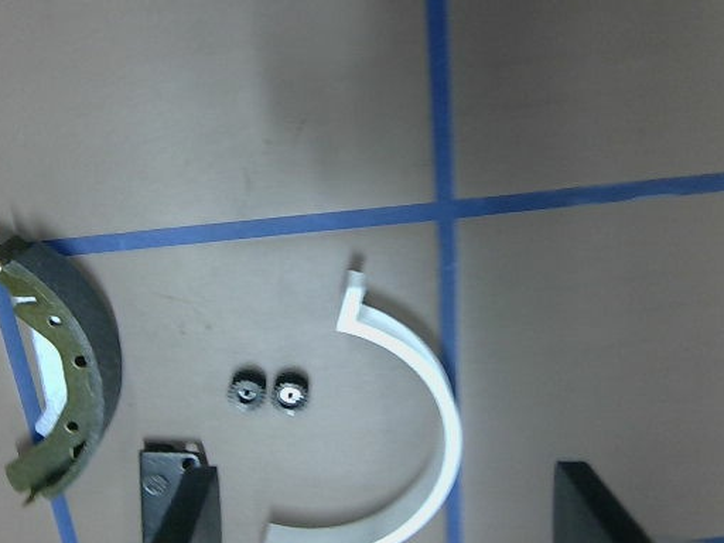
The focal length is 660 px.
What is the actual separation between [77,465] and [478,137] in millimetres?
280

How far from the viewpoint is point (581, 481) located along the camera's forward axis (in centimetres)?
14.0

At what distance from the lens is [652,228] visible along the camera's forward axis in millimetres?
352

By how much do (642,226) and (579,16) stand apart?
114 mm

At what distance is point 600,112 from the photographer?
1.076 ft

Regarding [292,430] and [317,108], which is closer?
[317,108]

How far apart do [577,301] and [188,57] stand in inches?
9.46

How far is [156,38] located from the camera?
0.304 metres

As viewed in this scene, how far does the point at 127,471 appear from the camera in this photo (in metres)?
0.391

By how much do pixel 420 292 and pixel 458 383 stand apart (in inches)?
2.45

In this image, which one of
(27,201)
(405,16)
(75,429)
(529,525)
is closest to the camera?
(405,16)

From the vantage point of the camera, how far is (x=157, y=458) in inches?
14.95

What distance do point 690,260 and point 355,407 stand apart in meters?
0.200

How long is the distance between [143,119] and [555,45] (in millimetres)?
203

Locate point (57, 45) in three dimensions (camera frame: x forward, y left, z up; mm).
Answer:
(303, 145, 107)

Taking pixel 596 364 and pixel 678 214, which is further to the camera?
pixel 596 364

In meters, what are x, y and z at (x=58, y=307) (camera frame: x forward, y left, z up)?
(0.319, 0.150, -0.018)

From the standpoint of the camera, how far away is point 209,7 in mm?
300

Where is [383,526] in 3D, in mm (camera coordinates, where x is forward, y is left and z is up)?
(396, -13, -152)

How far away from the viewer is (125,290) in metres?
0.349

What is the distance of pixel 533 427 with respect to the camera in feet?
1.292

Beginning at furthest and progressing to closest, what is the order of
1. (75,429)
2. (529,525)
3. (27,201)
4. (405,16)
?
(529,525)
(75,429)
(27,201)
(405,16)
